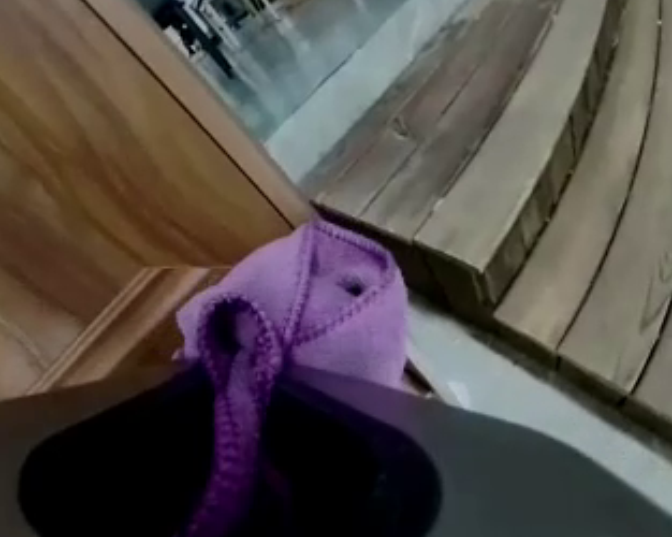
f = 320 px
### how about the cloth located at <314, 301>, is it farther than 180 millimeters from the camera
No.

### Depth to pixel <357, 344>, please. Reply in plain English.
It's roughly 105 millimeters from the lens.

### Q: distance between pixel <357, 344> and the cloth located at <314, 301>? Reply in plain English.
My estimate is 19 millimeters.

